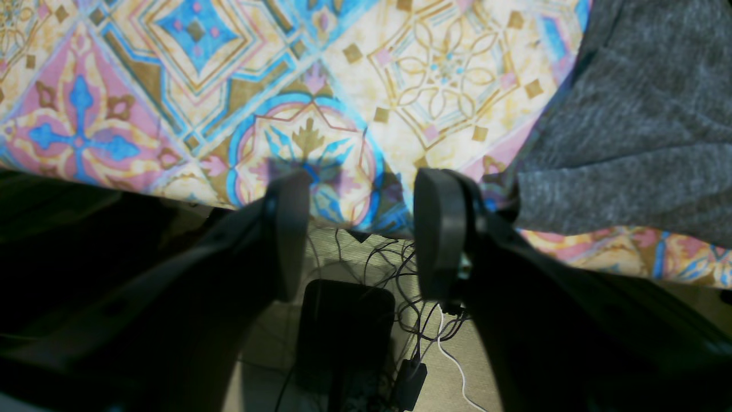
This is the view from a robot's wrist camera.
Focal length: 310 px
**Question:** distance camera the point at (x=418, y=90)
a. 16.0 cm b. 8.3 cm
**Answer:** a

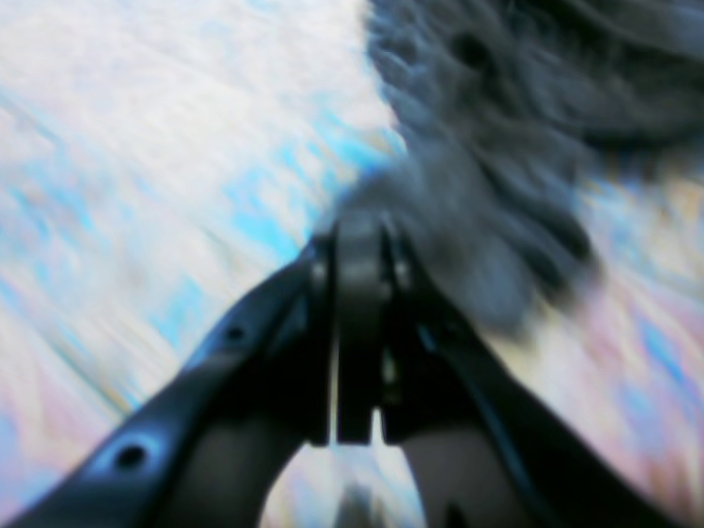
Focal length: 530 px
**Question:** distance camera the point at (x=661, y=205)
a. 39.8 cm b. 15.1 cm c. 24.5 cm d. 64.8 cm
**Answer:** c

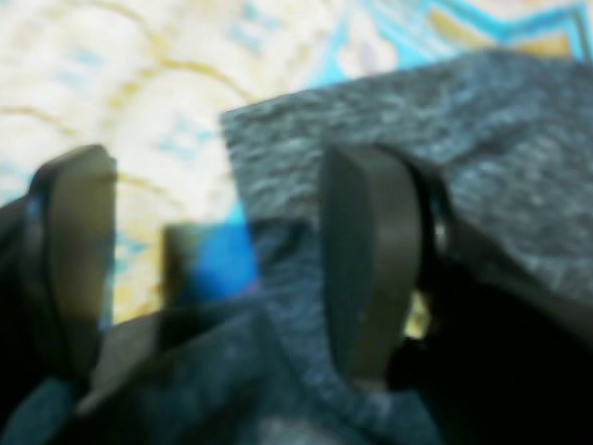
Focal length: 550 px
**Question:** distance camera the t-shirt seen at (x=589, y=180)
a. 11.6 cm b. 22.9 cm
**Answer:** a

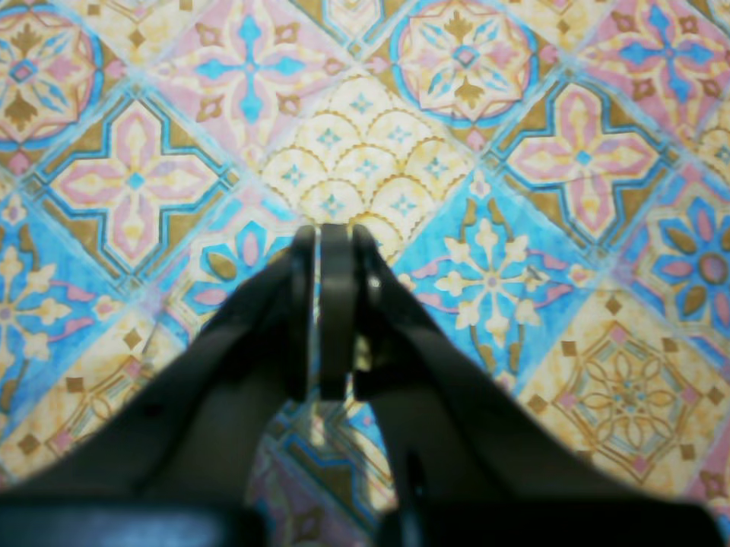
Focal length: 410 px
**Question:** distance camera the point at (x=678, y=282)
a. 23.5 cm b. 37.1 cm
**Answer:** a

